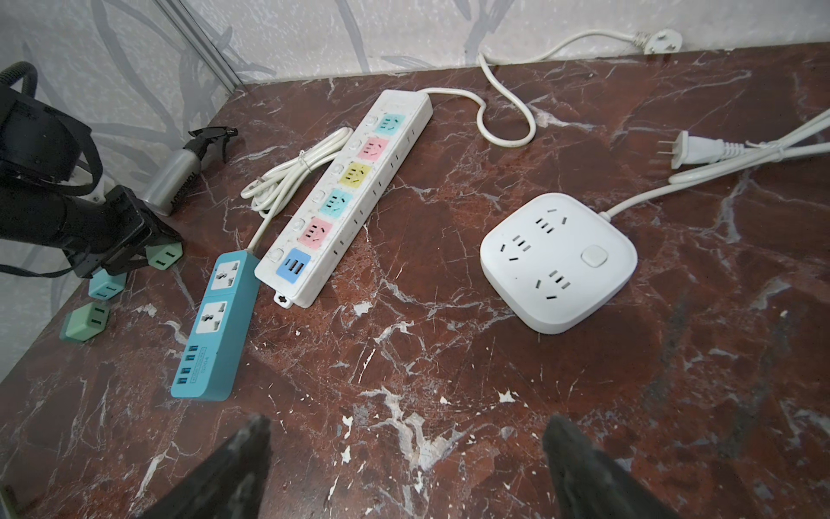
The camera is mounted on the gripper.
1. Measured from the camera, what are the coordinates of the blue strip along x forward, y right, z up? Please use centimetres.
(32.5, -20.4, -6.5)
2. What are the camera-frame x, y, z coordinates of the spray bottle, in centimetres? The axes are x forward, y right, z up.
(50.7, -39.9, 13.2)
